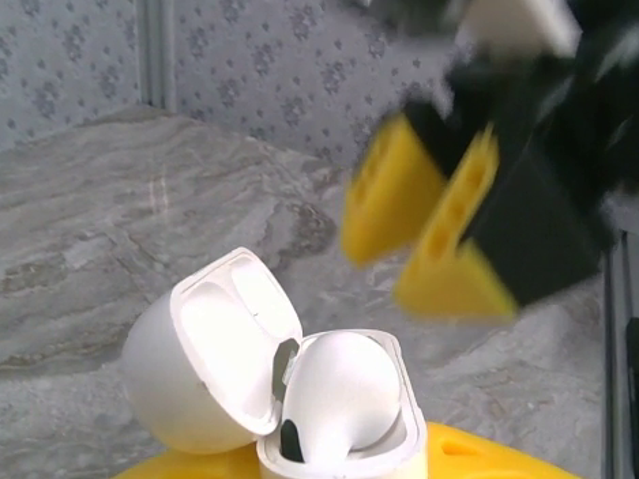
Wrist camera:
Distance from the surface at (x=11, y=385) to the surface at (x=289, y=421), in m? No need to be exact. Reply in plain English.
It's about 0.38 meters.
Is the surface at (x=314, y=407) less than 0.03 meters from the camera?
No.
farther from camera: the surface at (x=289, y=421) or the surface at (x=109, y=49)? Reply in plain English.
The surface at (x=109, y=49), I'd say.
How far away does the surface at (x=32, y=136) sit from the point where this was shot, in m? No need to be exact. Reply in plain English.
It's 0.73 meters away.
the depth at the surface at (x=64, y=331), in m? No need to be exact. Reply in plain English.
Depth: 0.42 meters.
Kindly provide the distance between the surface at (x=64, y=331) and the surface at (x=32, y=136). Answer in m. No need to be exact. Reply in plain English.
It's about 0.42 meters.
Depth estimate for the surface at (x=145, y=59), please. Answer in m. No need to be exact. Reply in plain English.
The depth is 0.86 meters.
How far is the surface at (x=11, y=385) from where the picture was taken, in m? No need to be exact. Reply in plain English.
About 0.37 meters.
